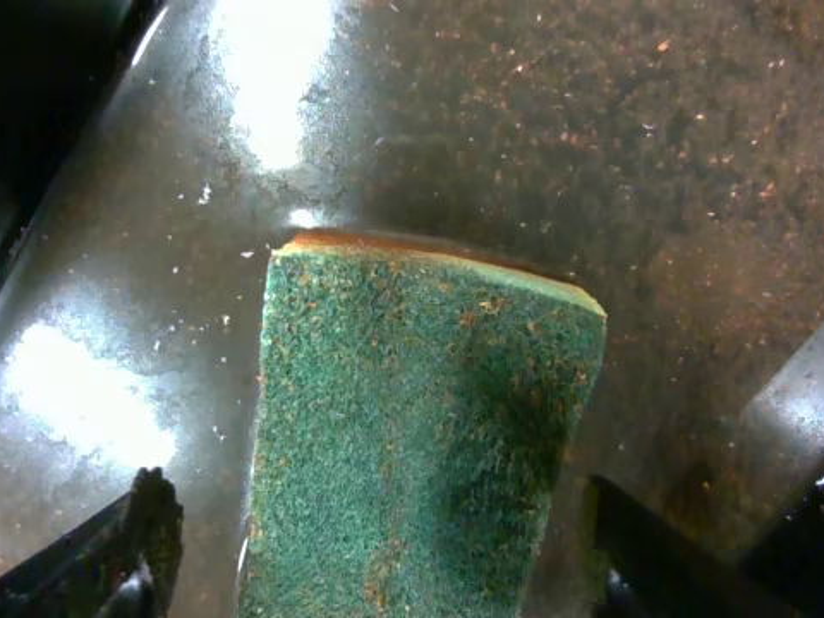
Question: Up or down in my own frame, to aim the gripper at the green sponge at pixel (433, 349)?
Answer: up

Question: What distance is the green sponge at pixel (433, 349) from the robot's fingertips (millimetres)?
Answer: 29 mm

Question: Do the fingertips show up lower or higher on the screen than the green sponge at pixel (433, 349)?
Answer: lower

